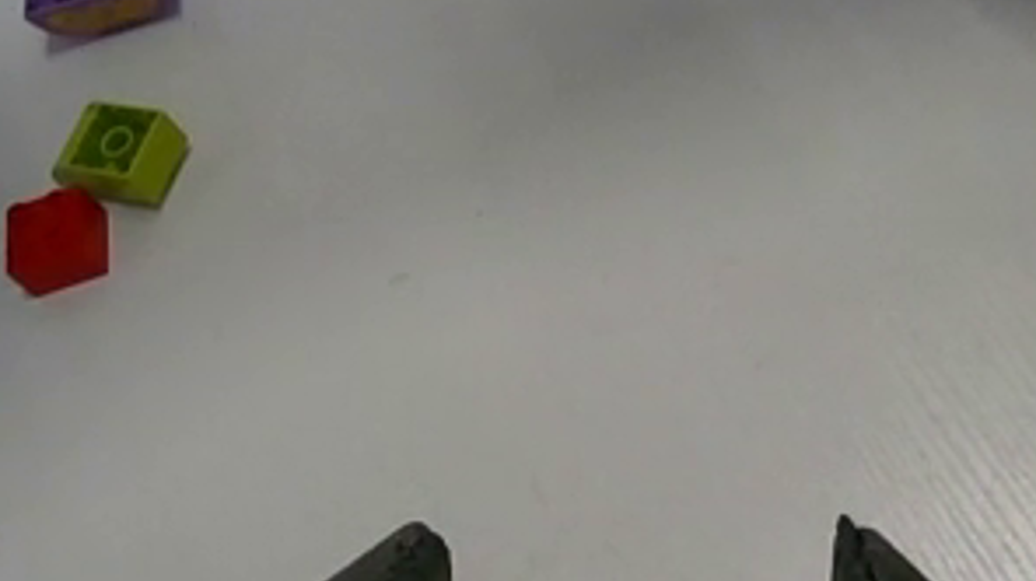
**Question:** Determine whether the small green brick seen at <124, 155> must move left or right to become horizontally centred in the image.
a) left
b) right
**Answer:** b)

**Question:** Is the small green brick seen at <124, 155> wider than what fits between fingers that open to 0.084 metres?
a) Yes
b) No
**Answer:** b)

